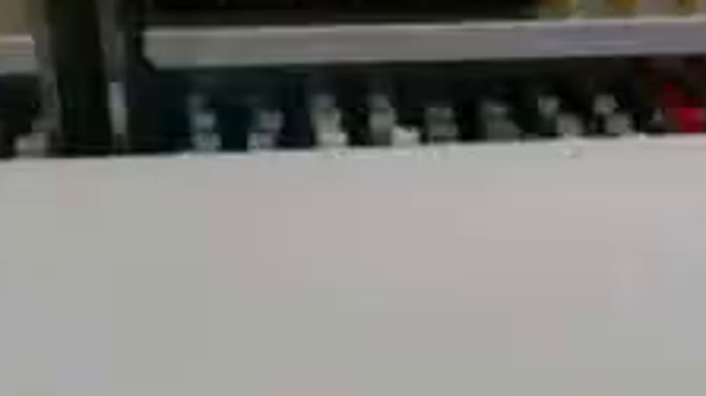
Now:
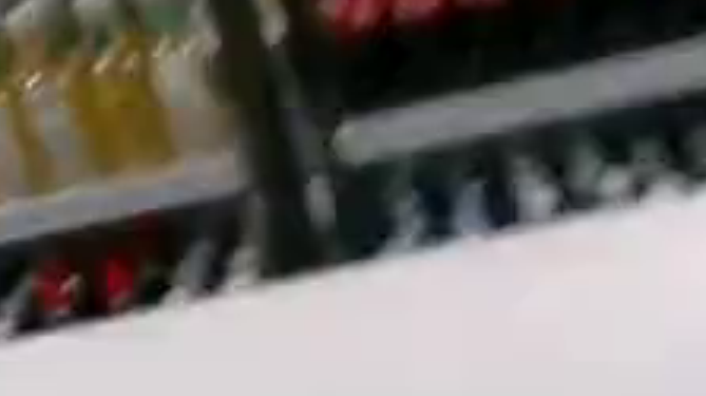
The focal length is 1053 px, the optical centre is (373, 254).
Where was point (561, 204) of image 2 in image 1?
[354, 147]
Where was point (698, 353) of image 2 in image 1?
[434, 287]
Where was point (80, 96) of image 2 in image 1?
out of view
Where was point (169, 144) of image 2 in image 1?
out of view
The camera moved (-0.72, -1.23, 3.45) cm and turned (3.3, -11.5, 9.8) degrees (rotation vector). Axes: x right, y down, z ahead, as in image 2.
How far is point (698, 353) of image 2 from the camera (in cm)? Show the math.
Match in image 1: (434, 287)
Lens distortion: small
Without the rotation = (434, 287) rotated by (-3.3, 11.5, -9.8) degrees = (661, 320)
Disparity in x = 661 − 698 = -37 px
Pixels from centre = 661 − 373 = 288 px
Depth = (focal length × move right − pixels from centre × move ahead) / disparity = (1053 × (-0.72) − 288 × 3.45) / (-37) = (-758.16 − 993.6) / (-37) = -1751.76 / (-37) = 47.3 cm
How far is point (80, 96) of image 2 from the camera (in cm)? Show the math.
Match in image 1: out of view, so can't triangulate
Depth ≈ 111.4 cm
